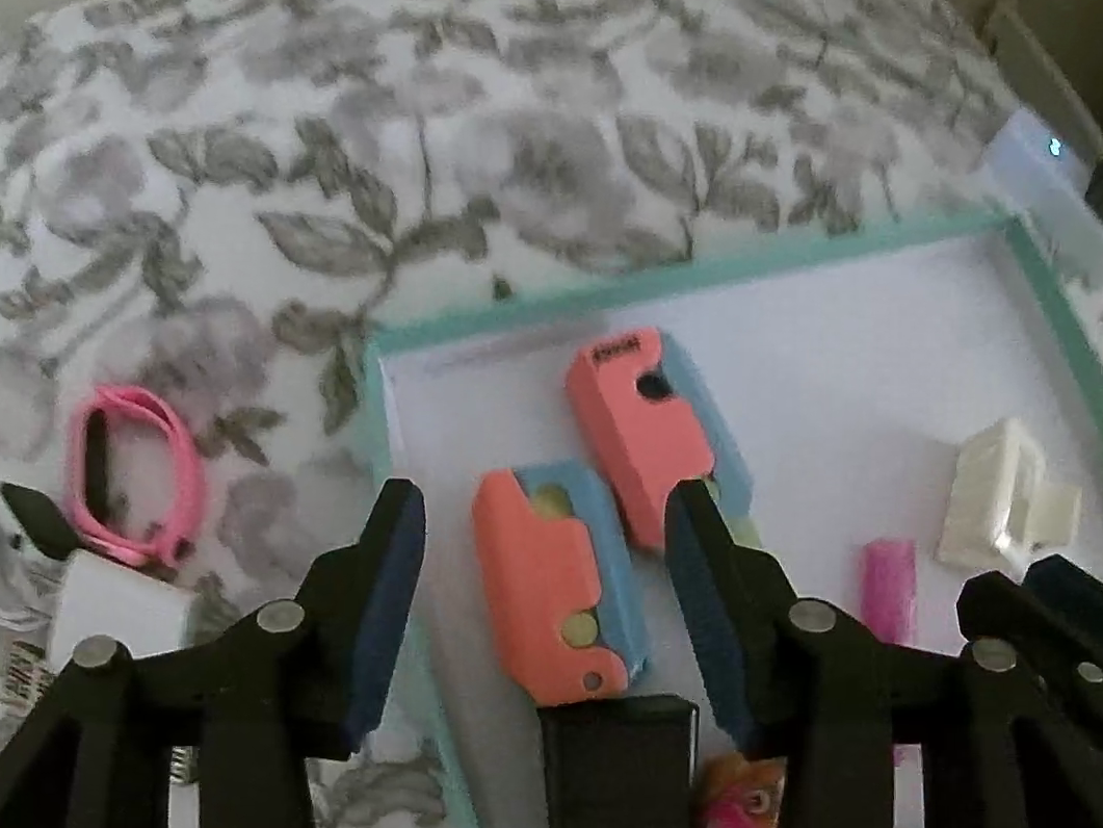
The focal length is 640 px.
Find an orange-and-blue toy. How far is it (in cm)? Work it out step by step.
Location: (562, 597)
Edge pixels: (486, 598), (631, 566)
Size in pixels = √((631 - 486)² + (598 - 566)²) = 148 px
Real size ≈ 4.1 cm
Depth = focal length · real size / size in pixels = 640 · 4.1 / 148 = 17.7 cm
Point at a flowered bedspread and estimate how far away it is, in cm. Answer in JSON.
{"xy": [187, 188], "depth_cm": 24.6}
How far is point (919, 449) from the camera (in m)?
0.210
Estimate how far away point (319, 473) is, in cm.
19.8
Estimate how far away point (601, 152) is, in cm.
25.8
